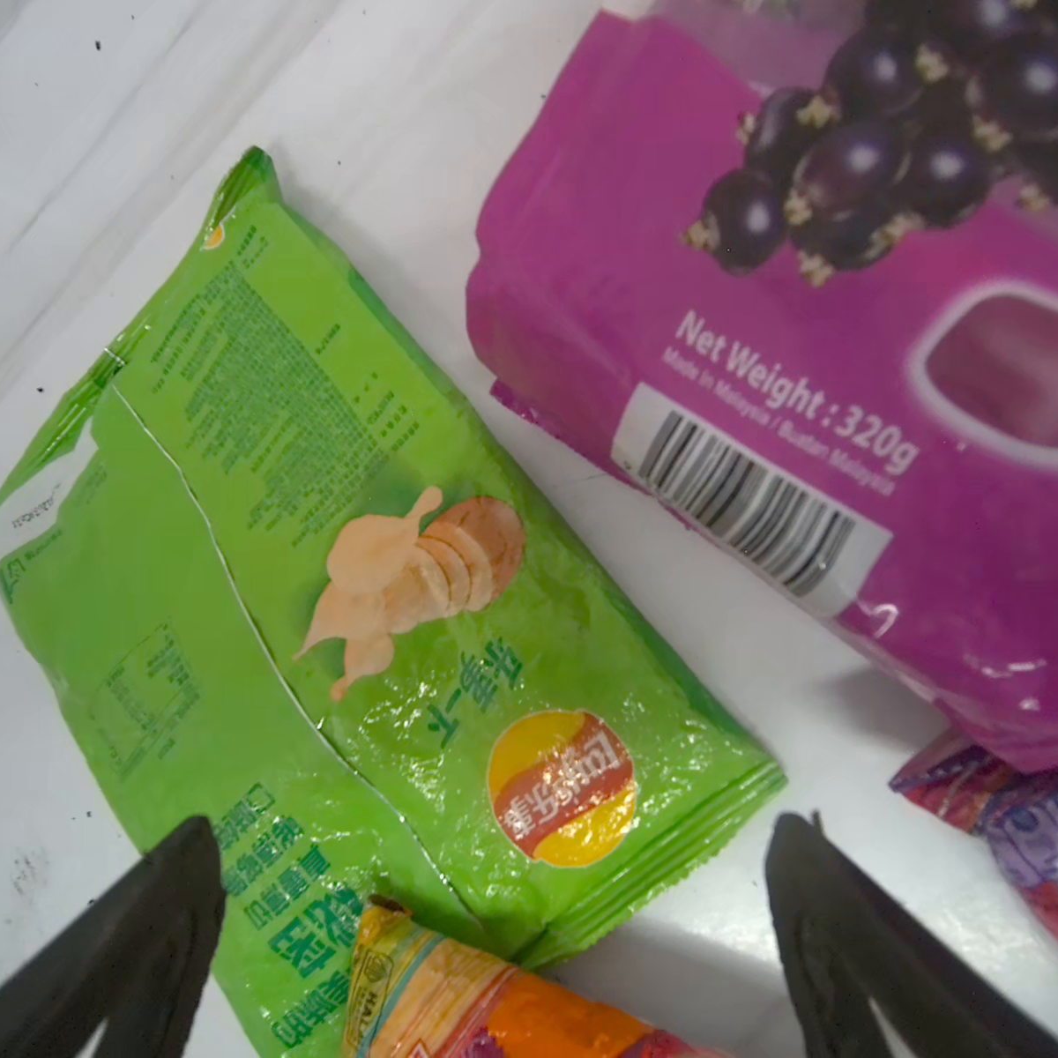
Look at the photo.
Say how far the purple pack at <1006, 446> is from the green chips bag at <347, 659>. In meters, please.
0.142 meters
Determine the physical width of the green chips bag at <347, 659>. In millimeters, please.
226 millimeters
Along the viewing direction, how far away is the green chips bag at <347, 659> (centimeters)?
15.9 centimeters
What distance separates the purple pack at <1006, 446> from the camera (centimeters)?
8.4 centimeters
